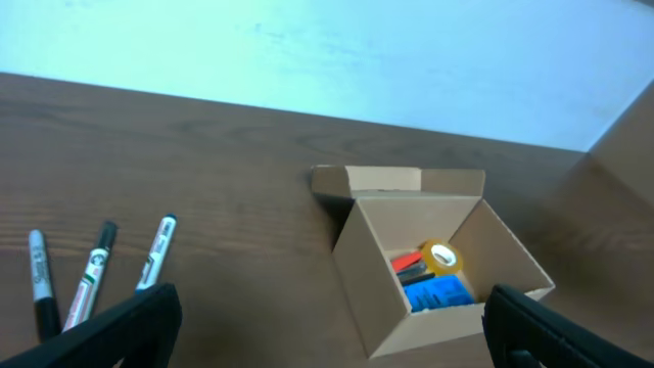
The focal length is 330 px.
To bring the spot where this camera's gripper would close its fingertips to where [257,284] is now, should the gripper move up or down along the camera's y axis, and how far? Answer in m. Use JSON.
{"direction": "down", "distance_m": 0.077}

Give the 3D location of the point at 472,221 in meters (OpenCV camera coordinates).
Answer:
(0.195, 0.049, 0.449)

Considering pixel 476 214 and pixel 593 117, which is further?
pixel 593 117

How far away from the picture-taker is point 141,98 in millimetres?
569

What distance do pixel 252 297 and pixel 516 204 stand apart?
1.764 ft

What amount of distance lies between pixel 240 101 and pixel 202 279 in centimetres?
39.3

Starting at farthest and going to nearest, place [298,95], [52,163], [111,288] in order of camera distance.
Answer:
[298,95], [52,163], [111,288]

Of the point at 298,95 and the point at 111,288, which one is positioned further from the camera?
the point at 298,95

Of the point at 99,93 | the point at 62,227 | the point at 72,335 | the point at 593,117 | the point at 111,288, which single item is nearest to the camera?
the point at 72,335

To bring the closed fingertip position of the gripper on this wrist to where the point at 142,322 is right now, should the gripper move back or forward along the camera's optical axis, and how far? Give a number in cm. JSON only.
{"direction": "back", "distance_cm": 1.8}

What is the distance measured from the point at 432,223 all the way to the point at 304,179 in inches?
8.05

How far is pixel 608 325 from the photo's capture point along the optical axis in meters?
0.465

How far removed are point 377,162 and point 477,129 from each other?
35.4 cm

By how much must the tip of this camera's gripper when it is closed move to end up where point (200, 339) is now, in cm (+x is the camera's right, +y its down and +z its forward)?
(-11.9, 11.1, 21.3)

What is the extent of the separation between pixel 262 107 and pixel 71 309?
0.463 metres

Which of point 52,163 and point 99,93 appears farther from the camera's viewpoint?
point 99,93

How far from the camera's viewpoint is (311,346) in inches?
13.09

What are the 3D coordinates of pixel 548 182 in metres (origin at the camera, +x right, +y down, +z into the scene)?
(0.504, -0.006, 0.757)

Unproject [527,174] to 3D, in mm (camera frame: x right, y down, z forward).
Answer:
(457, -24, 759)

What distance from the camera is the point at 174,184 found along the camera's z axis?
1.453 ft

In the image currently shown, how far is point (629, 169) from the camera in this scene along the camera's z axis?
867 millimetres

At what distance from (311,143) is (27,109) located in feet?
1.394

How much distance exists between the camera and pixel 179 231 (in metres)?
0.390

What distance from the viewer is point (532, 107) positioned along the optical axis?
813 mm

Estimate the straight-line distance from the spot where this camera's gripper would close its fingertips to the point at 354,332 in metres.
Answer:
0.290

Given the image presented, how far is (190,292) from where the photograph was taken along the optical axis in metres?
0.339

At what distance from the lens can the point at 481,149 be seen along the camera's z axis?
78.6 cm
